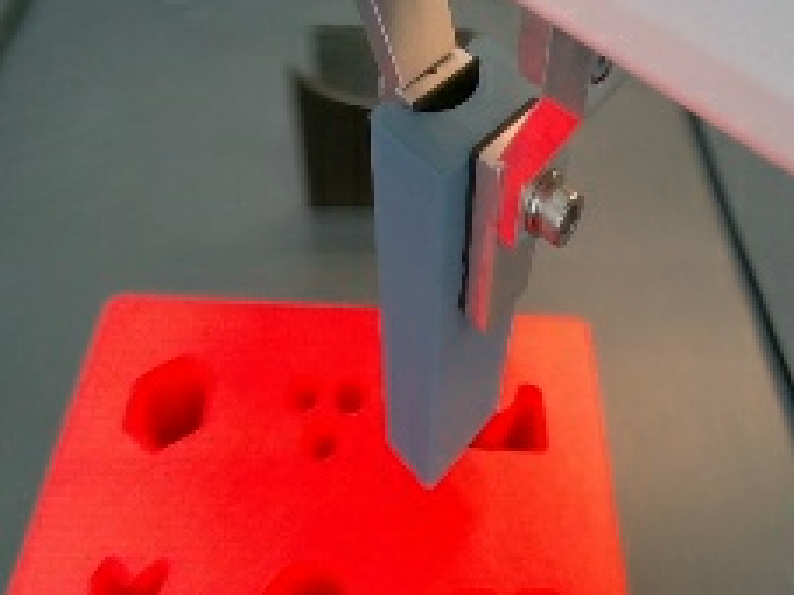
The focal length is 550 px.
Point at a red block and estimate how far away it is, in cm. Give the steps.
Pixel: (225, 477)
Endpoints: (22, 558), (620, 558)
Size in pixels = 620 − 22 = 598 px
True size ≈ 22.6 cm
Distance from the camera = focal length × true size / size in pixels = 550 × 22.6 / 598 = 20.8 cm
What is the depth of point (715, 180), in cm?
38.9
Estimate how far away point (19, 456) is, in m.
0.27
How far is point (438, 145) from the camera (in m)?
0.12
